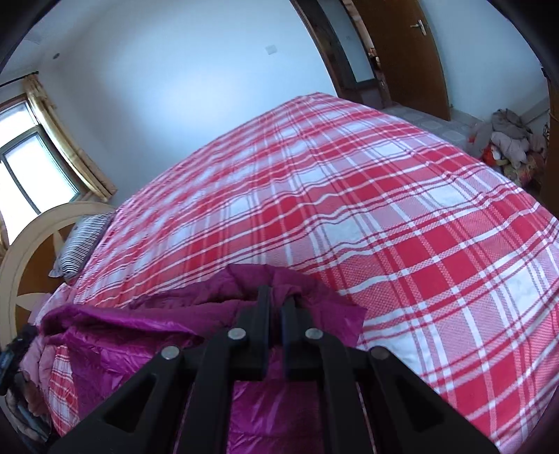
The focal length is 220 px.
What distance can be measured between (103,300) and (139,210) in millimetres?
556

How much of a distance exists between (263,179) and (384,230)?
308 mm

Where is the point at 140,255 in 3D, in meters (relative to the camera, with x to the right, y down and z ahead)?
(-0.391, 0.053, 0.542)

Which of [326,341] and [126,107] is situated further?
[126,107]

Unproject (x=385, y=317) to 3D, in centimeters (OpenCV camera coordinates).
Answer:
(10.5, 7.5, 17.1)

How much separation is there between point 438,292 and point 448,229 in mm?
83

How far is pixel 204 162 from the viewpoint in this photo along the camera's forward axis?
2.785ft

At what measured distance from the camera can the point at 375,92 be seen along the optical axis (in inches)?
99.57

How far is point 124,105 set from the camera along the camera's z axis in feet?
4.956

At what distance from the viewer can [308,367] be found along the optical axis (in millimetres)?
65

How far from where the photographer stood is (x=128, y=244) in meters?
0.667

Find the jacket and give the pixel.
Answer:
[140,332]

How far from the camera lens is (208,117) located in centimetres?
183.0

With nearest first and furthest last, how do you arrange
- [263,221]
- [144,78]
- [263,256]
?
[263,256]
[263,221]
[144,78]

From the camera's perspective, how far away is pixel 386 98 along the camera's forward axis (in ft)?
7.065

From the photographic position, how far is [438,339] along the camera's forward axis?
0.127 m

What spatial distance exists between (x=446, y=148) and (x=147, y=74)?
2408mm

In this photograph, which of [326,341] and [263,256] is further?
[263,256]
